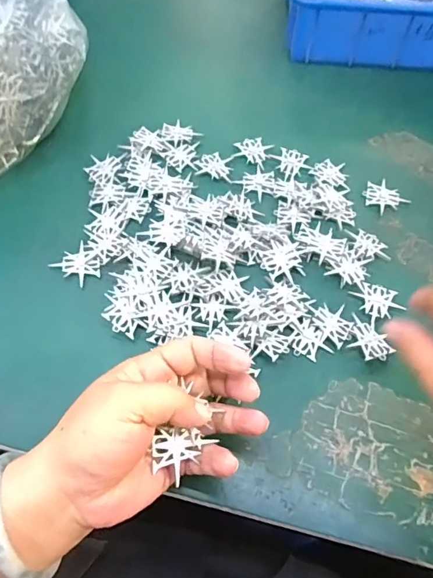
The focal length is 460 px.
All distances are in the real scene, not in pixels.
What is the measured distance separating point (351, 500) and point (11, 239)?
0.318 m

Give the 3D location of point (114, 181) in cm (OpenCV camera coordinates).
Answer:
(-8.9, -9.4, 40.3)

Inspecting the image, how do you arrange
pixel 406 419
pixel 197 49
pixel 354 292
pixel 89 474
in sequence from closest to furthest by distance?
1. pixel 89 474
2. pixel 406 419
3. pixel 354 292
4. pixel 197 49

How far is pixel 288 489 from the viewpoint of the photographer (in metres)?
0.296

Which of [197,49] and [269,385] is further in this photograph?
[197,49]

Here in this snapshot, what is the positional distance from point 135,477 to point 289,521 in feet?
0.356

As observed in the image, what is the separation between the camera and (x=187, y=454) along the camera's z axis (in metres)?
0.263

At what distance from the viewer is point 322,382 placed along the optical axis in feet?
1.088

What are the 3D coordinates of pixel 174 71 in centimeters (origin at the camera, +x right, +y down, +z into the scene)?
(-4.4, -23.0, 49.0)

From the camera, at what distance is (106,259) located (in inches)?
14.43

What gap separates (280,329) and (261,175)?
6.02 inches

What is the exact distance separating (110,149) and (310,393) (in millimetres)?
278

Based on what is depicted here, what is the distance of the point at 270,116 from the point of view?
463 mm

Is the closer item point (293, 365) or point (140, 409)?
point (140, 409)

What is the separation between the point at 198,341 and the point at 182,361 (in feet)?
0.049

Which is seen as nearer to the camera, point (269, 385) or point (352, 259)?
point (269, 385)

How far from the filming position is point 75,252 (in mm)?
371

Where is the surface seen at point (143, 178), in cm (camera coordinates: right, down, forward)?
(-6.4, -9.6, 40.6)

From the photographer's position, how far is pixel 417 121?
46.3 centimetres

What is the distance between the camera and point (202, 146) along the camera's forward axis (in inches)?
17.08

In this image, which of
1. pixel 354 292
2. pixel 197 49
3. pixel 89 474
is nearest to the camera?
pixel 89 474

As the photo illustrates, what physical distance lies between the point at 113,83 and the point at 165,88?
0.052 m

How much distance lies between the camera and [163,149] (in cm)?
42.7
